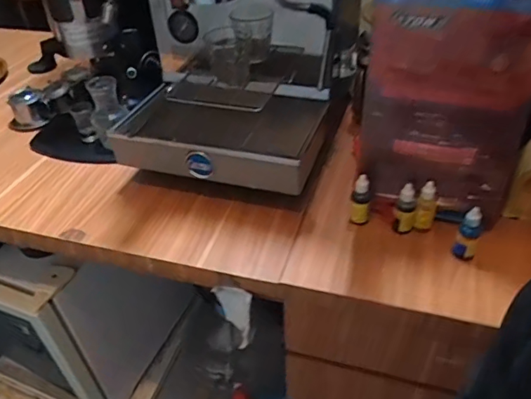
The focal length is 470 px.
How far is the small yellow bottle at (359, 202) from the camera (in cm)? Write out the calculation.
Edges: (362, 174), (359, 225)
True size ≈ 7.7 cm
Apparent size = √((362 − 359)² + (225 − 174)²) = 51 px
Depth = focal length × true size ÷ apparent size = 470 × 7.7 ÷ 51 = 71.0 cm
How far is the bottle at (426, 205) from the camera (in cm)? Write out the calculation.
Edges: (430, 180), (422, 231)
True size ≈ 7.5 cm
Apparent size = √((430 − 422)² + (231 − 180)²) = 52 px
Depth = focal length × true size ÷ apparent size = 470 × 7.5 ÷ 52 = 67.8 cm
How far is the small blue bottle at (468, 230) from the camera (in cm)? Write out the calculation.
Edges: (478, 206), (460, 259)
True size ≈ 7.6 cm
Apparent size = √((478 − 460)² + (259 − 206)²) = 56 px
Depth = focal length × true size ÷ apparent size = 470 × 7.6 ÷ 56 = 63.8 cm
